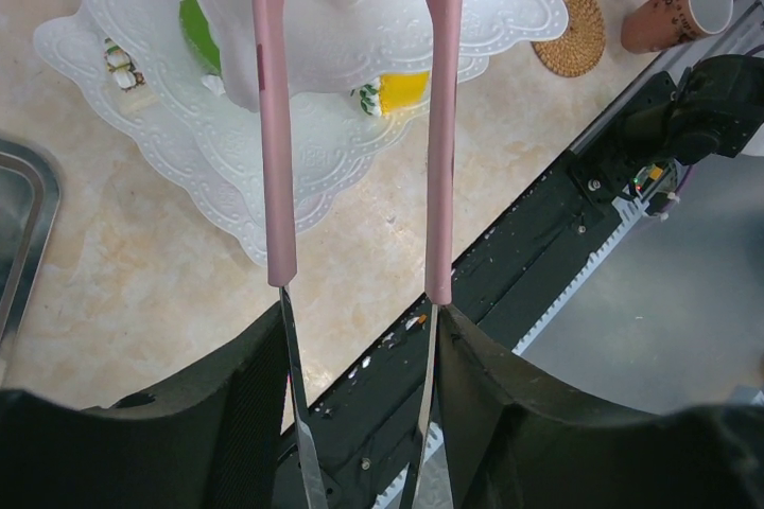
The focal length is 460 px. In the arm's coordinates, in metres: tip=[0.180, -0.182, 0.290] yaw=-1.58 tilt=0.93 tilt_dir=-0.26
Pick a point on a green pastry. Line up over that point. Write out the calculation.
Green pastry: pixel (194, 23)
Going straight down, the gripper lands at: (262, 281)
Offset right in the image: about -0.055 m
Offset up in the image: about 0.139 m
Image right, in the arm's axes = (cos(yaw), sin(yaw)) = (cos(-1.58), sin(-1.58)) = (-0.009, -1.000)
Image up, in the arm's axes = (-sin(yaw), cos(yaw)) = (1.000, -0.009)
Move = offset right * image right + offset up * image up = -0.055 * (-0.009, -1.000) + 0.139 * (1.000, -0.009) = (0.139, 0.054) m
New position = tip + move = (0.180, -0.182) + (0.139, 0.054) = (0.319, -0.128) m
Length of the move = sqrt(0.139^2 + 0.054^2) = 0.149 m
Lined up to begin with (within 0.02 m)? 0.149 >= 0.02, so no
